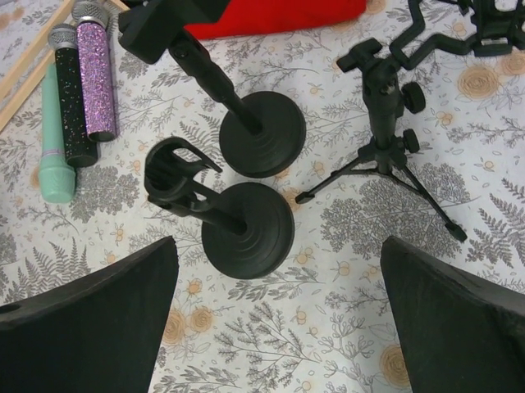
Q: remaining fingertip advance to the glittery black microphone at pixel 80,147, in mm? Use a full sentence.
A: In the pointing direction, the distance still to close between the jaws and the glittery black microphone at pixel 80,147 is 287 millimetres.
Q: Would lining up on the black stand at pixel 247,217 mean heading right?
A: Nope
Q: How far does the arm still need to advance before the fingertips are even with the black stand at pixel 247,217, in mm? Use a full sentence.
A: In the pointing direction, the distance still to close between the jaws and the black stand at pixel 247,217 is 160 millimetres.
Q: Is the glittery black microphone at pixel 80,147 further left than the gripper is?
A: Yep
